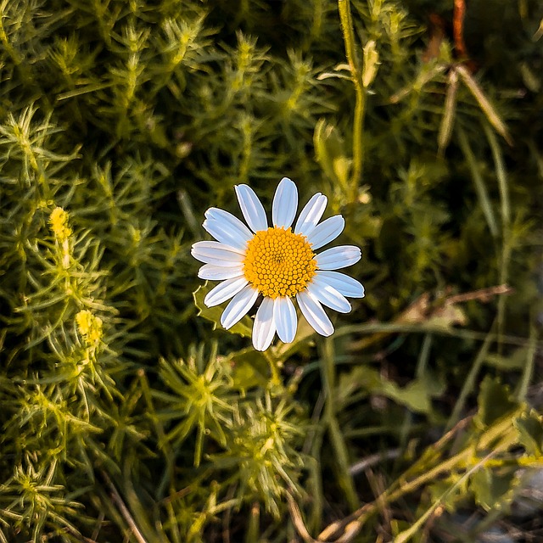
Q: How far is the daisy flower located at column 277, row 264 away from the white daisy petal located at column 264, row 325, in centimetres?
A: 1.4 centimetres
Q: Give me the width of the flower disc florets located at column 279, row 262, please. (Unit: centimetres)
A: 1.6 centimetres
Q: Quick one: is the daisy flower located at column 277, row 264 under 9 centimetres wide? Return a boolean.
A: true
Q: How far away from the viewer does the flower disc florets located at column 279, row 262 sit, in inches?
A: 7.7 inches
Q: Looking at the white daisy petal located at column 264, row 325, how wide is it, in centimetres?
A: 0.4 centimetres
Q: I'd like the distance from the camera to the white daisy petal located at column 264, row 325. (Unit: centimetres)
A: 19.2 centimetres
